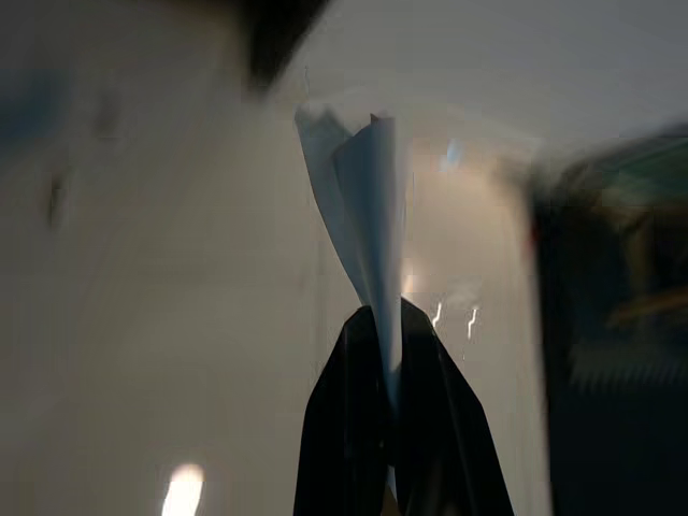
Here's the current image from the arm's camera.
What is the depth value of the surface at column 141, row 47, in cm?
83.0 cm.

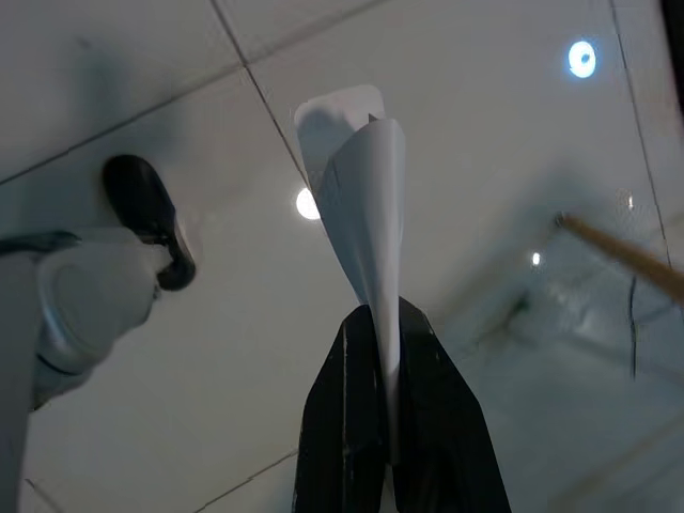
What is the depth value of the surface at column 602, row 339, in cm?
87.2 cm.

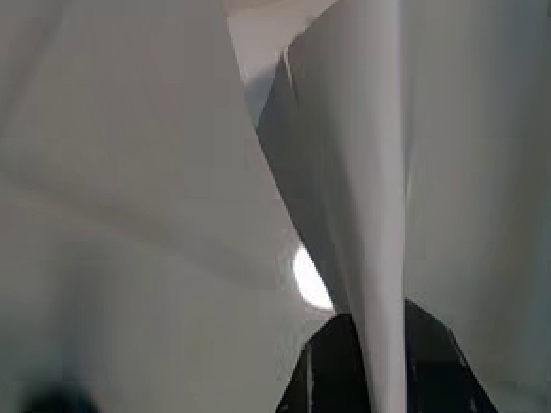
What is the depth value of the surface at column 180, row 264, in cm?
72.5 cm.

